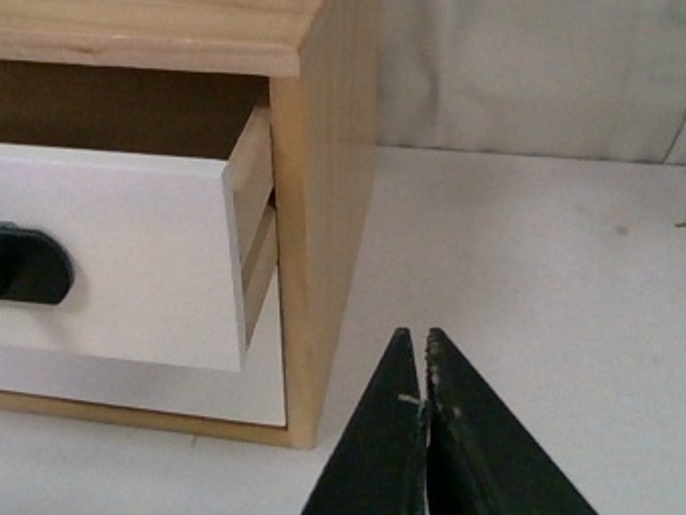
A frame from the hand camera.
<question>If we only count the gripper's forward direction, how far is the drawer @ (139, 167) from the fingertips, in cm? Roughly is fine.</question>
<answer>roughly 13 cm</answer>
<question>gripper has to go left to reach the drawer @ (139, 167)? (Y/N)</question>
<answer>Y</answer>
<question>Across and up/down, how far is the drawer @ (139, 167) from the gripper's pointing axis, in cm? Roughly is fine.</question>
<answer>7 cm to the left and 5 cm down</answer>
